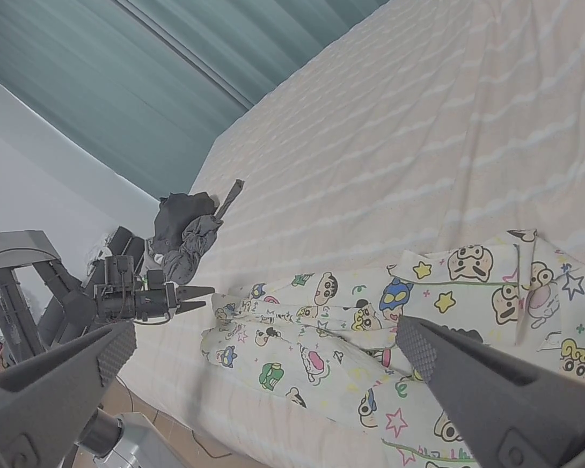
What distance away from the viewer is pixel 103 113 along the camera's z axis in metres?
1.820

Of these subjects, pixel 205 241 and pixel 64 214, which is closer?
pixel 205 241

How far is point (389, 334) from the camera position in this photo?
329 millimetres

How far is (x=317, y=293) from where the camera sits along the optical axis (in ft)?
1.467

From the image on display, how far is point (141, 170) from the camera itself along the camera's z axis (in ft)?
7.709

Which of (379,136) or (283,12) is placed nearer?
(379,136)

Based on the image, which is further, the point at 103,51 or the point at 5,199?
the point at 5,199

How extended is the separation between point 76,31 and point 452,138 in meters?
2.283

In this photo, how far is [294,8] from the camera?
1196 mm

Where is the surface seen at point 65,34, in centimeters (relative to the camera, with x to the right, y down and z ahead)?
(-160.2, -136.6, 124.2)

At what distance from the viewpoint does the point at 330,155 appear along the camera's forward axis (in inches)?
25.45

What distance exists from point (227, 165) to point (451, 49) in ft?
3.256

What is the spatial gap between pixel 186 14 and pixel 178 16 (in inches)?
2.09

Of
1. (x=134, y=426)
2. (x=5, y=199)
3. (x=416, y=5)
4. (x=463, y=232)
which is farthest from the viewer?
(x=5, y=199)

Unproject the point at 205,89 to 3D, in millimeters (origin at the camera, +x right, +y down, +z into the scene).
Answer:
(-573, -957, 1636)

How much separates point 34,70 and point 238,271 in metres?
2.587

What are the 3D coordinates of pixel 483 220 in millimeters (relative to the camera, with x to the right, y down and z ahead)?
(240, -9, 316)

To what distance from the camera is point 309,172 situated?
0.677 m

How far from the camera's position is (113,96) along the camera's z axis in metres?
1.694

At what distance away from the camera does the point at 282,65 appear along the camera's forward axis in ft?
4.881

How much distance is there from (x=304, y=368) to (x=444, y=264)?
0.232 meters

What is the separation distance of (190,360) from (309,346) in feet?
1.215

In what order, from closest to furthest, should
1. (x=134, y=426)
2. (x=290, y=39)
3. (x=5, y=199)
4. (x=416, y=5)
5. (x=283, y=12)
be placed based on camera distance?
(x=134, y=426) → (x=416, y=5) → (x=283, y=12) → (x=290, y=39) → (x=5, y=199)
